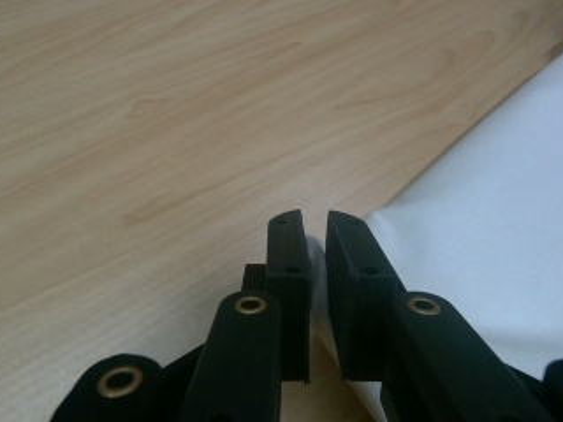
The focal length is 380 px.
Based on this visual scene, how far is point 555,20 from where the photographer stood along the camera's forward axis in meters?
0.271

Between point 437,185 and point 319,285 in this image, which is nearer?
point 319,285

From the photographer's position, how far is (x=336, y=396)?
0.117 m

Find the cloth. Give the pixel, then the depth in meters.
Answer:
[537,218], 0.125 meters

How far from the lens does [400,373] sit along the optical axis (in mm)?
63

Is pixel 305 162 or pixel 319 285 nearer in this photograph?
pixel 319 285

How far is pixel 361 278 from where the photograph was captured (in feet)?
0.221

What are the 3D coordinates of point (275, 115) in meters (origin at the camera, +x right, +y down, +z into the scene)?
(-0.003, -0.048, 0.192)

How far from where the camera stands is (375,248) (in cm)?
7.7

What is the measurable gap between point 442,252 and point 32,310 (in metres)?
0.133

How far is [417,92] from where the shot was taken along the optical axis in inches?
8.28

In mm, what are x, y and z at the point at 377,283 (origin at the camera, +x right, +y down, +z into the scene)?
(17, 13, 68)

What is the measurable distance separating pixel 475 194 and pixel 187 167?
11.4cm

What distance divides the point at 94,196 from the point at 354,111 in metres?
0.130

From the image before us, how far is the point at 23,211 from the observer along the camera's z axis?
14.8cm

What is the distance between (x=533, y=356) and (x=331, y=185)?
0.312 ft

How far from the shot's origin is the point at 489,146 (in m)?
0.155

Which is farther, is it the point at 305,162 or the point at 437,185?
the point at 305,162
